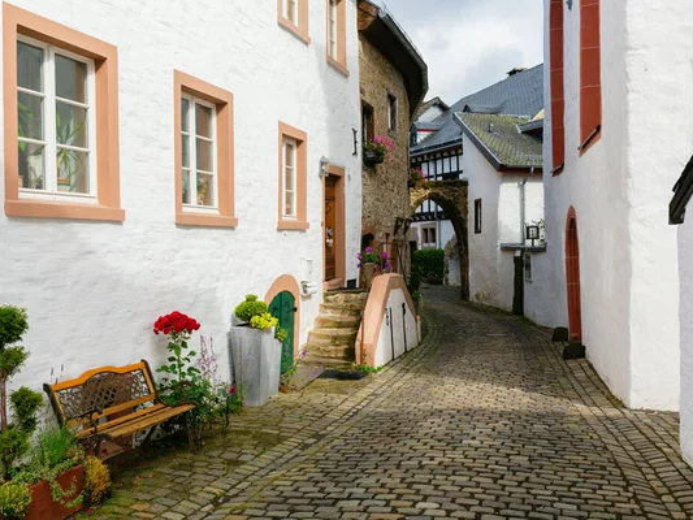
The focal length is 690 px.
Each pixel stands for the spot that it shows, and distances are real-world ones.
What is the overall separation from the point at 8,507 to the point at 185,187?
4.15 m

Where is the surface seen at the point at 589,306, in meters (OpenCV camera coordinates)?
(3.70, 0.70, 10.53)

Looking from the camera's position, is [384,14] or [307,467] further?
[384,14]

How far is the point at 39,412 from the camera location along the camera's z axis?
5303 mm

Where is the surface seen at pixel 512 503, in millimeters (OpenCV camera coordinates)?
(1137, 1665, 4731)

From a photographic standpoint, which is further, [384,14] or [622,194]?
[384,14]

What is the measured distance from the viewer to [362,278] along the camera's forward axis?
13075mm

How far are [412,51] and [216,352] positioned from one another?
10610 mm

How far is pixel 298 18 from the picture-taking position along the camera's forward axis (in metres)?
10.3

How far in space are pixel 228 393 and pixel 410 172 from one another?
521 inches

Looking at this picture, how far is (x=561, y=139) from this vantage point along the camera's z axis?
1459 cm

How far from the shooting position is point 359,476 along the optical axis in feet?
17.8

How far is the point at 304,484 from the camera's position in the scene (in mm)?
5345

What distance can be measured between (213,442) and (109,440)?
1580 millimetres

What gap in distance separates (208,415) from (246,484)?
128cm

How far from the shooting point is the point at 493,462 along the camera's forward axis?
566cm

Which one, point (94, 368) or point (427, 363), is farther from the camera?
point (427, 363)

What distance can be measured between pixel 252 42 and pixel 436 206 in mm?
28732

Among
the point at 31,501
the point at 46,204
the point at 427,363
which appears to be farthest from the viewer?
the point at 427,363

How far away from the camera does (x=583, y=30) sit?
10754 millimetres

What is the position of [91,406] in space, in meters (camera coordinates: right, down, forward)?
(-2.01, 1.15, 5.51)

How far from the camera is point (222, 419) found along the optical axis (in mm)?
7316

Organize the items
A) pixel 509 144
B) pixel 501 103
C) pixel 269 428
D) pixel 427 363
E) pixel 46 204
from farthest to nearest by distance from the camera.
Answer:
pixel 501 103 → pixel 509 144 → pixel 427 363 → pixel 269 428 → pixel 46 204
